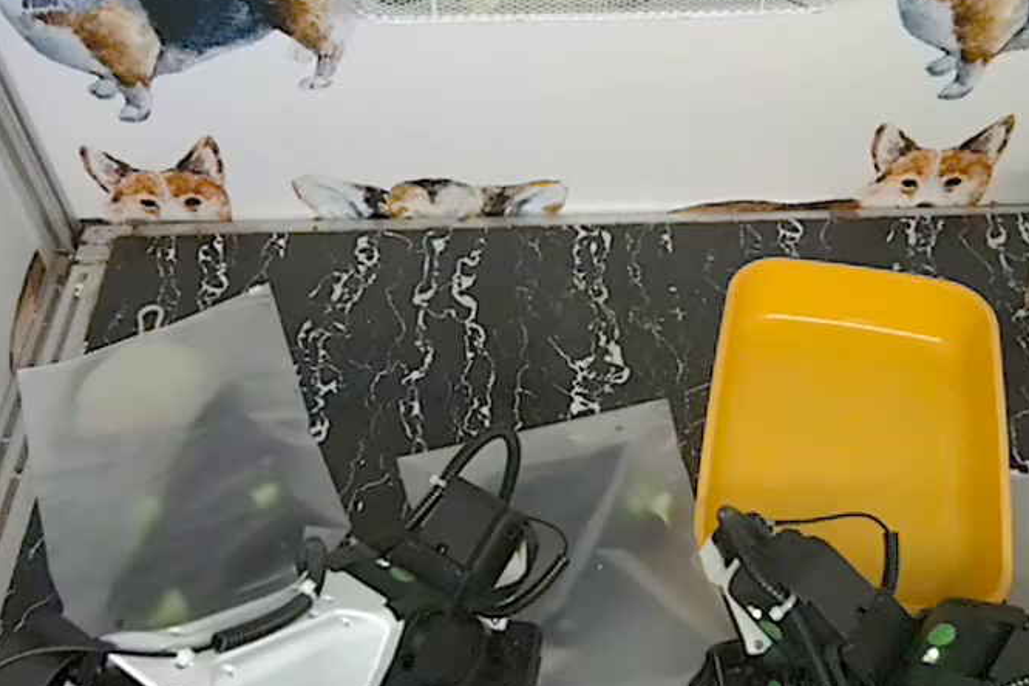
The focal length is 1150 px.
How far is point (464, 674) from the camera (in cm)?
76.8
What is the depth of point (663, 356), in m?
1.135
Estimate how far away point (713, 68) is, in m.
1.138
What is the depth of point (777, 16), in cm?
93.7
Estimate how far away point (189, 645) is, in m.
0.525
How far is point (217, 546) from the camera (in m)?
0.963
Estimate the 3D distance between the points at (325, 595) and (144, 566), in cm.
40.1
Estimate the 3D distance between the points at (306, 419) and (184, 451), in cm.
11.0
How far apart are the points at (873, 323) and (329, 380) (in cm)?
53.4
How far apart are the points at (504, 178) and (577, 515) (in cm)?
42.5
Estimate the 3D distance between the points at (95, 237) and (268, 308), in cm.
27.1
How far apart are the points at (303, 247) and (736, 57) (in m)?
0.493
